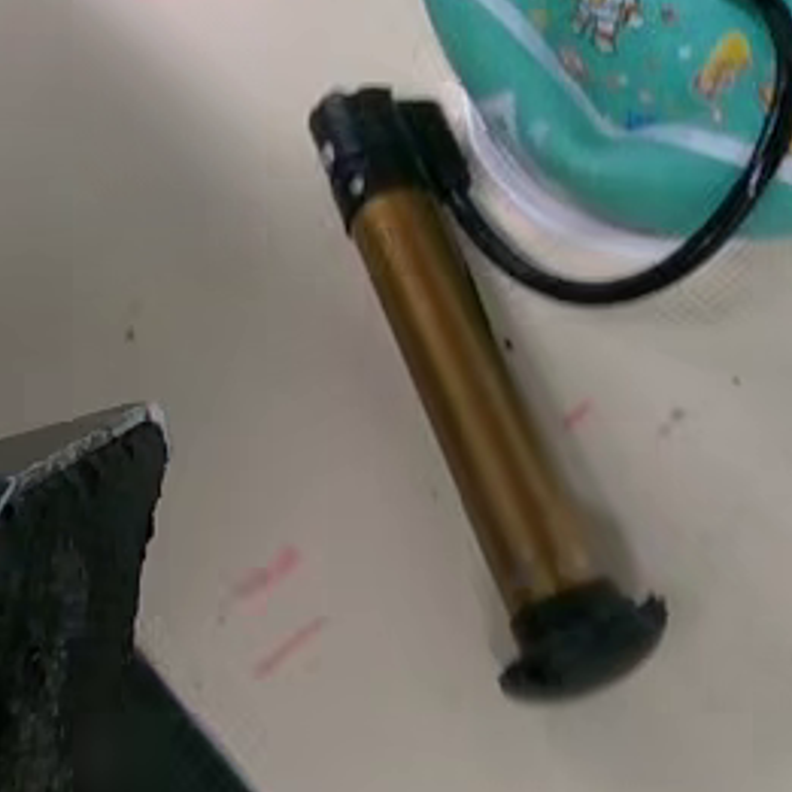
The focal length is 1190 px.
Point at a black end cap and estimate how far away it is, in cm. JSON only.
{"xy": [587, 638], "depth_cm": 28.1}
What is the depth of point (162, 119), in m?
0.365
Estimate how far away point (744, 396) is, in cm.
35.0
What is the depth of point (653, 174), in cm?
29.3
